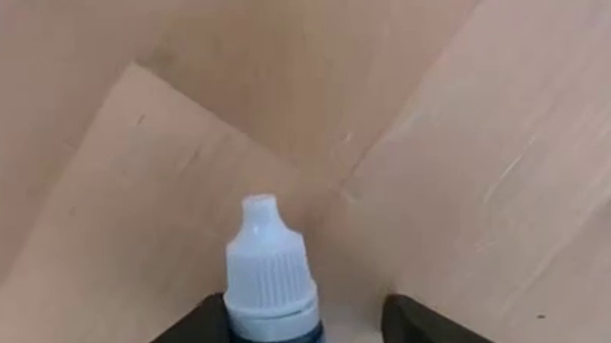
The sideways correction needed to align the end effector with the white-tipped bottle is 7 mm to the left.
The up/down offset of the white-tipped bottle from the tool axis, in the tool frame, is 12 mm up.
